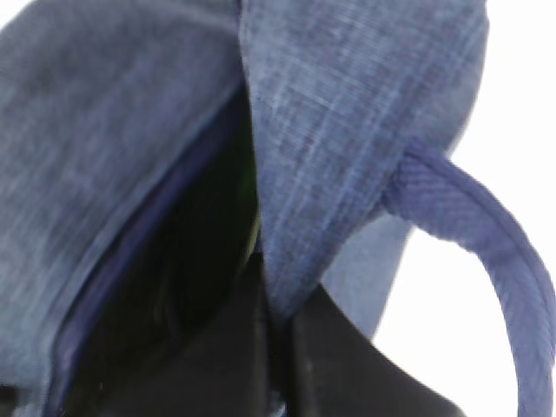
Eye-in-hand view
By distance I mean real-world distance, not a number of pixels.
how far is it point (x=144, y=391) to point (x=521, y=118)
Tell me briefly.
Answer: approx 25.4 centimeters
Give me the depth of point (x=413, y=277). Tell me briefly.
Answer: 27.6 centimeters from the camera.
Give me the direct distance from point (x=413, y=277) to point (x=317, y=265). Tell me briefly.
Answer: Close to 20.0 centimeters.
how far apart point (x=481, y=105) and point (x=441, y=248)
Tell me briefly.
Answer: ~9.0 centimeters
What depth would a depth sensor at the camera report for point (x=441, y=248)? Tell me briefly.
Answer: Somewhere near 26.8 centimeters.
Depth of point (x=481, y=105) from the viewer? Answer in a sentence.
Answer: Point (x=481, y=105) sits about 25.6 centimeters away.
